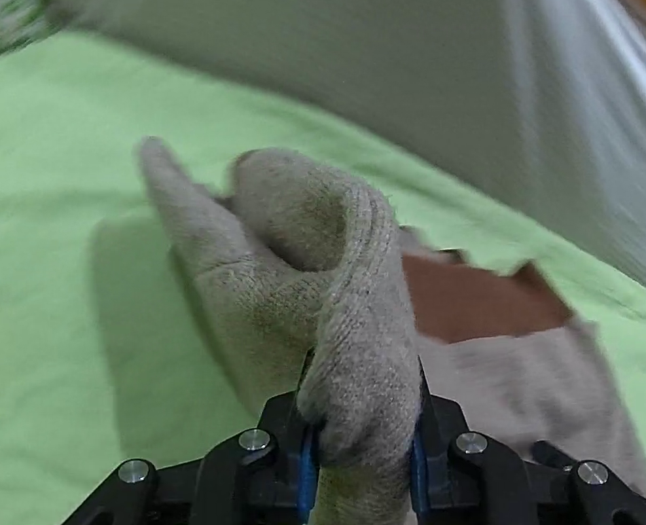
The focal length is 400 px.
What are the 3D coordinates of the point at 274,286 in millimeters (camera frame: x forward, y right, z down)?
(133, -16, 8)

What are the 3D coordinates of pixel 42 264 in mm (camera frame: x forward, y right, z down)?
(213, -180, 2)

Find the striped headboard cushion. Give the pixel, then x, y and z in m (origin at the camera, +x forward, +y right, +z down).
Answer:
(372, 4), at (0.336, 0.042, -0.252)

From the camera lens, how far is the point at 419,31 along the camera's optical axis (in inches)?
13.02

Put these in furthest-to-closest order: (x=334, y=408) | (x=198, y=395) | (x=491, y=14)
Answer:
(x=491, y=14) > (x=198, y=395) > (x=334, y=408)

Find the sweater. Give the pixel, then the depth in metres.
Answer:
[366, 345], 0.087 metres

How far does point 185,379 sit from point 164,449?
45 millimetres

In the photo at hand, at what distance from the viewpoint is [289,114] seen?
0.41 metres

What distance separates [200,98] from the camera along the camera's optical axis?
1.239 ft

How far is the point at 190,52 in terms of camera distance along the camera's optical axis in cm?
42.6

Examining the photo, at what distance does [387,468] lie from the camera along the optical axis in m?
0.08

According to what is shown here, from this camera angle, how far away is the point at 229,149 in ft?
1.16

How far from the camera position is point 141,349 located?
21.4cm

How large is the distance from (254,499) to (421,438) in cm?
3.8

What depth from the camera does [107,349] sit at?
0.20 metres

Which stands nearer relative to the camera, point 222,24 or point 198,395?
point 198,395

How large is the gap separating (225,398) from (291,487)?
0.520 feet

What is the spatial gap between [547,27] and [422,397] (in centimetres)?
36.3

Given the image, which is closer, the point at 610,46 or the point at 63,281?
the point at 63,281
